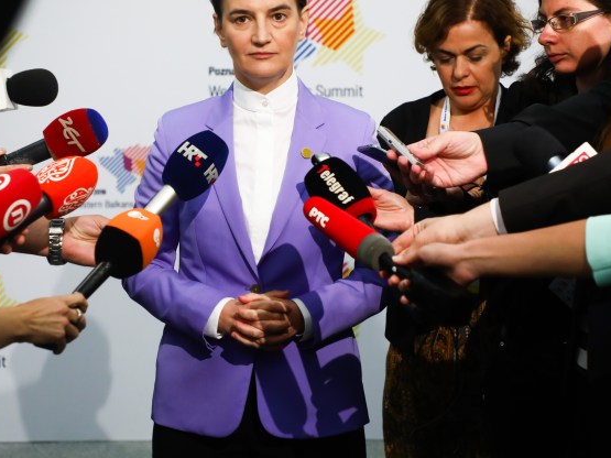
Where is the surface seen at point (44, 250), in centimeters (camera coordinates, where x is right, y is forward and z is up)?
(-64, 221, -5)

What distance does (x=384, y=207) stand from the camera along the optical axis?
209 cm

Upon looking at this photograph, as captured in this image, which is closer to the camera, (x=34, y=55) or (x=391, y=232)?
(x=391, y=232)

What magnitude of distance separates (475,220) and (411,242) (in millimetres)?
163

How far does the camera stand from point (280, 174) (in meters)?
2.18

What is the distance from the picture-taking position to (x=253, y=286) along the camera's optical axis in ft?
6.96

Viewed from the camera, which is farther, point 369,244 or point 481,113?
point 481,113

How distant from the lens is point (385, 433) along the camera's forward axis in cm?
258

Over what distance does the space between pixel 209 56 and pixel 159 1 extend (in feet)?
1.00

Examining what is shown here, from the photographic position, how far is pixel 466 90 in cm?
270

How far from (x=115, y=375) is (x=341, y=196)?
7.42 ft

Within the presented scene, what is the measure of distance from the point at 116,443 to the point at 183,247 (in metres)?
1.92

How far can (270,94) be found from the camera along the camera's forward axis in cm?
222

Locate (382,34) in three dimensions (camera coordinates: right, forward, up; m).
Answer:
(0.31, 3.68, 0.78)

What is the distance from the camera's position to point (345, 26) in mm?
3669

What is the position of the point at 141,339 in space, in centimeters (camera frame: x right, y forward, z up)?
(-68, 375, -46)

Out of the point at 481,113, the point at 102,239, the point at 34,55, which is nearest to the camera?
the point at 102,239

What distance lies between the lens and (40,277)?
12.2 feet

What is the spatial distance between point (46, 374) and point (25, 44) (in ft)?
4.48

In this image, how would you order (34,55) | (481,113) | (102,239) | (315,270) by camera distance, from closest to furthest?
(102,239) → (315,270) → (481,113) → (34,55)

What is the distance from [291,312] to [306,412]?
234 mm

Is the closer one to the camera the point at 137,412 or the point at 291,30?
the point at 291,30

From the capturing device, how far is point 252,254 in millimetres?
2108
